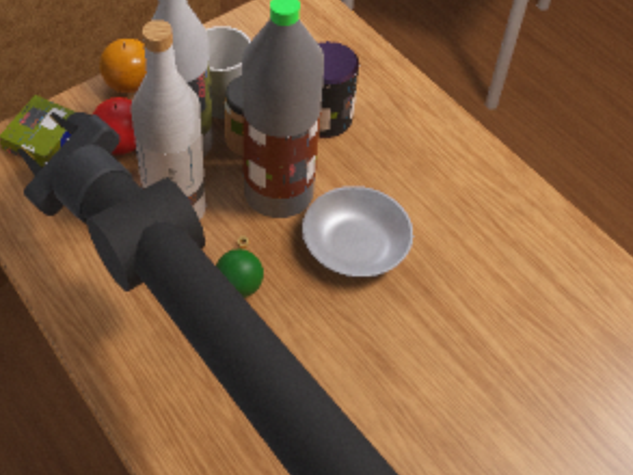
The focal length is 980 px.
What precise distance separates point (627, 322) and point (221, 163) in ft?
1.670

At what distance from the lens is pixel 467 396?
1.092m

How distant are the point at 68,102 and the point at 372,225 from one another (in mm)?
448

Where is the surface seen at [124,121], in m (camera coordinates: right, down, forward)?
(-0.239, -0.144, 1.202)

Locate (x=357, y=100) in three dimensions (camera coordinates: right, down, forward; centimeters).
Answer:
(5.5, -18.4, 132.5)

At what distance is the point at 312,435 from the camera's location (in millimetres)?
746

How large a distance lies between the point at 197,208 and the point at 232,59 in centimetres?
22.9

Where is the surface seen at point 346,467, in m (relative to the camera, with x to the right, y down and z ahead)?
(0.020, 0.164, 0.724)

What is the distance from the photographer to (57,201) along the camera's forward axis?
3.374 feet

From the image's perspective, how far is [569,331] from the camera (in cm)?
114.4

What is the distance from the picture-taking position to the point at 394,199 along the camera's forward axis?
1.198 meters

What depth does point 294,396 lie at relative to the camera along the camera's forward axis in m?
0.773

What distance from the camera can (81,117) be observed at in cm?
113.0

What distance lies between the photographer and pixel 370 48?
1382mm

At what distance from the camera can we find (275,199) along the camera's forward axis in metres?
1.178
